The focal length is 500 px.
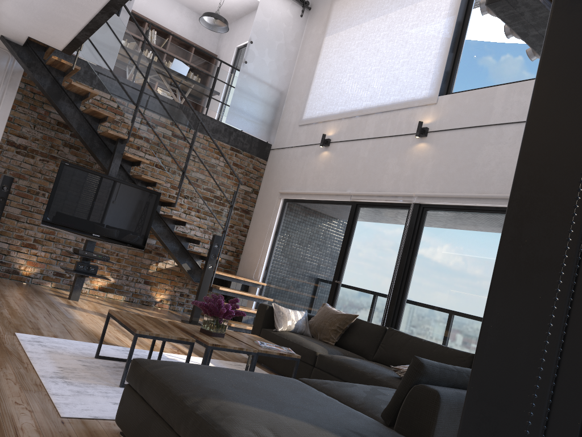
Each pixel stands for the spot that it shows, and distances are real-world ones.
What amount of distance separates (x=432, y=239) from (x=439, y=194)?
0.48 m

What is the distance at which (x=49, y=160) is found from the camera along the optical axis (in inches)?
252

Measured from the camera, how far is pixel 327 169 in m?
6.96

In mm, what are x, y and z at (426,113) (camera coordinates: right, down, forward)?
(1550, -1288, 5763)

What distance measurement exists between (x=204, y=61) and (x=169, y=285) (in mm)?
3414

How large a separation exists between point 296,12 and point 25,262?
18.5 ft

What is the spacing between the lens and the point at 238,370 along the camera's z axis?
8.42ft

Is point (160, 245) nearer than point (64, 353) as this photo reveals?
No

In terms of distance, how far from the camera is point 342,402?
2.66 metres

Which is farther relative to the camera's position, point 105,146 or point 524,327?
point 105,146

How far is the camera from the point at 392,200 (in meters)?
5.80

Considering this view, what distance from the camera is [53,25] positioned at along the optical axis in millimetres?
4871

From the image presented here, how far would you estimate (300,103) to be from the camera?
313 inches

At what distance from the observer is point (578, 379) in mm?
533

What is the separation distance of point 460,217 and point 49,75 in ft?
16.2

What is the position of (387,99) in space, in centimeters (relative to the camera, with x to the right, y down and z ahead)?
(122, -159, 634)

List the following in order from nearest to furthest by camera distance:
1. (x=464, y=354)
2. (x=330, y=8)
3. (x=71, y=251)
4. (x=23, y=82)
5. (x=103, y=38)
(x=464, y=354)
(x=103, y=38)
(x=23, y=82)
(x=71, y=251)
(x=330, y=8)

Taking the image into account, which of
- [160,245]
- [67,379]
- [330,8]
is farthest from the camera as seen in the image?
[330,8]

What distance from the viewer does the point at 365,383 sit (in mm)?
3803

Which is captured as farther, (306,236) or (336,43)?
(336,43)

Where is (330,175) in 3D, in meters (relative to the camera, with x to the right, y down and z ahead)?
(0.54, -0.69, 6.86)

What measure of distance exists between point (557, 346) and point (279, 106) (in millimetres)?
8024

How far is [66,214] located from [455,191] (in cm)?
426
